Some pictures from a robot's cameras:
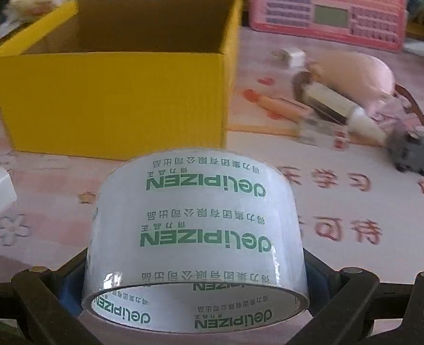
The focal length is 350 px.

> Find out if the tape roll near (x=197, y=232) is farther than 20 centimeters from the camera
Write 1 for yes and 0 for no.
0
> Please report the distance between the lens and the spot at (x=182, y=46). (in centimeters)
47.1 centimeters
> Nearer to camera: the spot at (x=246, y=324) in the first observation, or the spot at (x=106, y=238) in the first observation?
The spot at (x=106, y=238) in the first observation
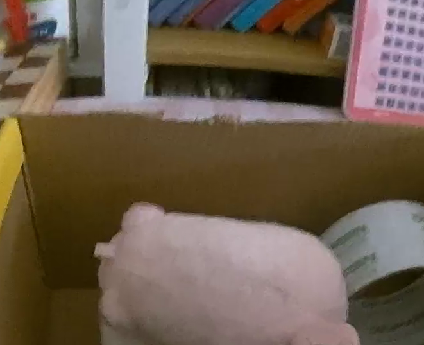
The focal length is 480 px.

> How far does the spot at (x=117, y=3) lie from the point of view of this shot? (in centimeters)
42.0 centimeters
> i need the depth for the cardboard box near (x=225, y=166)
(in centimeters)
22.9 centimeters
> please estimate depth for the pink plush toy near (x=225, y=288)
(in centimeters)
17.6 centimeters
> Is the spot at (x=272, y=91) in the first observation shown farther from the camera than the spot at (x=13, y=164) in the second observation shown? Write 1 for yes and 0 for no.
1
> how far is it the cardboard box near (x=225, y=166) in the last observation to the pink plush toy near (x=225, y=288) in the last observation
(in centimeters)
7.0 centimeters
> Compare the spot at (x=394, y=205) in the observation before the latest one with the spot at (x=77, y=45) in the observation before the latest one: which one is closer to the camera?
The spot at (x=394, y=205) in the observation before the latest one
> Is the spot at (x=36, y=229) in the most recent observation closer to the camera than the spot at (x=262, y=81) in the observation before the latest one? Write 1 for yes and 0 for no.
1
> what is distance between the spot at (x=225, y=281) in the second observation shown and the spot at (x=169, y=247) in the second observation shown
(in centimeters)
2.6 centimeters
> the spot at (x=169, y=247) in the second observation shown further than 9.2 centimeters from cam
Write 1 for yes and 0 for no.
1
